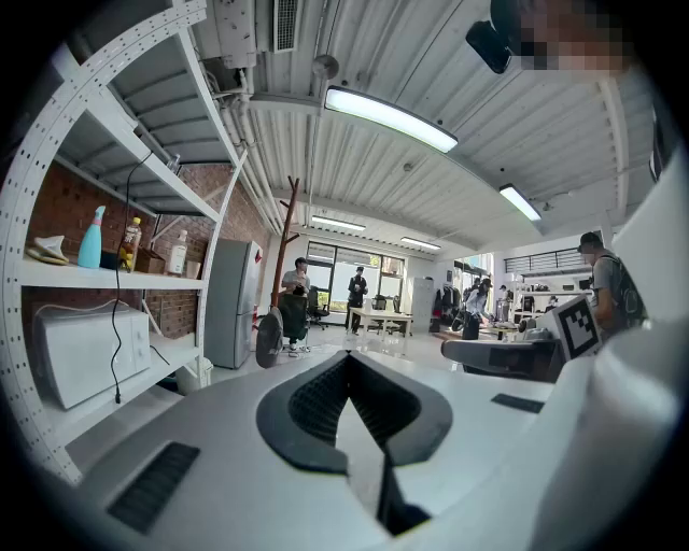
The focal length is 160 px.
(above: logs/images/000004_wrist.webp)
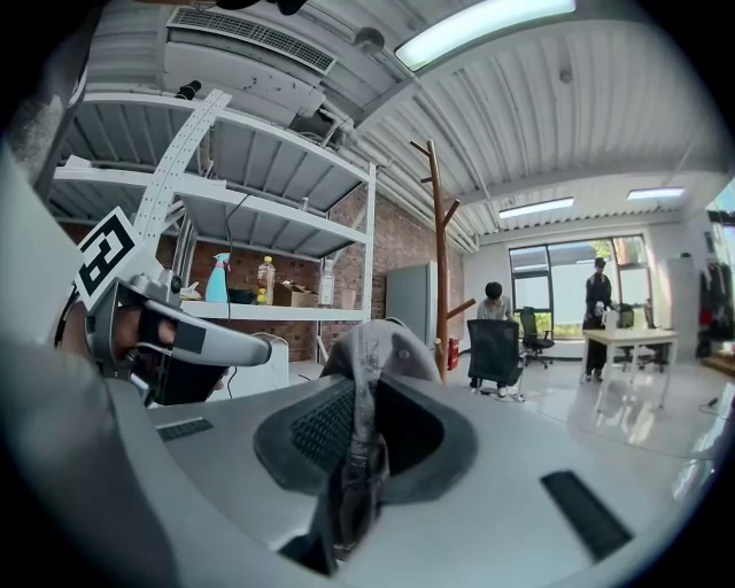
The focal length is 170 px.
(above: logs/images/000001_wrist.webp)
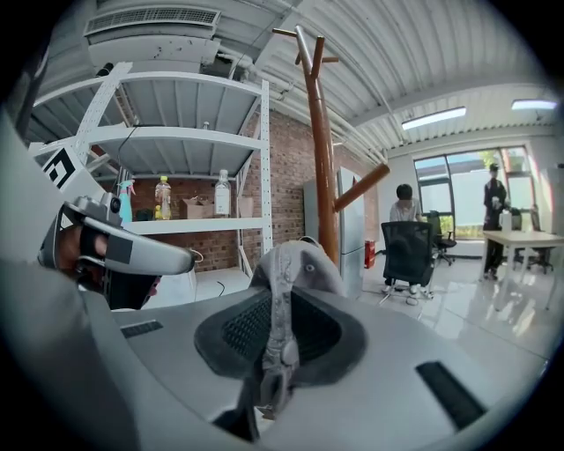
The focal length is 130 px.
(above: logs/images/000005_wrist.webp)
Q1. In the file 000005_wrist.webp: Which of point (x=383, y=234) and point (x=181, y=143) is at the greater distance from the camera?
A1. Point (x=383, y=234).

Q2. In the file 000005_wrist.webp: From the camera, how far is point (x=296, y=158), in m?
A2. 1.67 metres.

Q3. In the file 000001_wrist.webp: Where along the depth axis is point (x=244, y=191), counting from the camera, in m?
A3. 1.00 metres.

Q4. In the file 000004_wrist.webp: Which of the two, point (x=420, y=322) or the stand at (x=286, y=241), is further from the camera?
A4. Point (x=420, y=322).

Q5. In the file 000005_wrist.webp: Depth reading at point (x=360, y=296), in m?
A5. 1.42 metres.

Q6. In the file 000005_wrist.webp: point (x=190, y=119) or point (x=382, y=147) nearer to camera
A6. Point (x=190, y=119).

